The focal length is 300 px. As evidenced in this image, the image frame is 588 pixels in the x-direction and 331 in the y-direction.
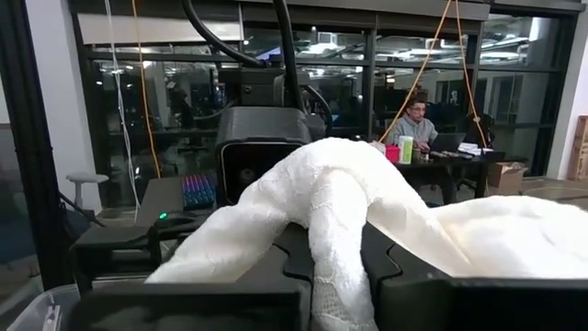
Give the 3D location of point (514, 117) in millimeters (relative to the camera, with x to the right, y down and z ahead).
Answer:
(3035, -684, 4194)

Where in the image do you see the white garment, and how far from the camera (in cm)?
(338, 276), 6.5 cm

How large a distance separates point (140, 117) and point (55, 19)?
1085 mm

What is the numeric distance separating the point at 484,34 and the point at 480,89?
0.69 m

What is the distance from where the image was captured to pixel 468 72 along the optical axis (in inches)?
149.34

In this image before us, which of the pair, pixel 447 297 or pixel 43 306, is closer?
pixel 447 297

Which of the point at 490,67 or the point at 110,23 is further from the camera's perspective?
the point at 490,67

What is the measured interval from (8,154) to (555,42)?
5.91 m

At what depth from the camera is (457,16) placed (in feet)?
11.31

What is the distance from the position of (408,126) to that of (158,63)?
8.900 ft

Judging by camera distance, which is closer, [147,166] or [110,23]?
[110,23]

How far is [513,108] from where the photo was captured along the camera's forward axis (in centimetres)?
415.9

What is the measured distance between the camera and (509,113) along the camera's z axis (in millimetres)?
4163

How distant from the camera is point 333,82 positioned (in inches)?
143.63

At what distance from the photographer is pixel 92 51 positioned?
300.1 centimetres

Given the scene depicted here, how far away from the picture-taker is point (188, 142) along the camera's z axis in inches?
137.77

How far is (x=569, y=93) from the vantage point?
13.473 ft

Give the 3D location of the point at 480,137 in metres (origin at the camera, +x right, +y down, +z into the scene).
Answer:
(1.852, -0.288, 3.050)
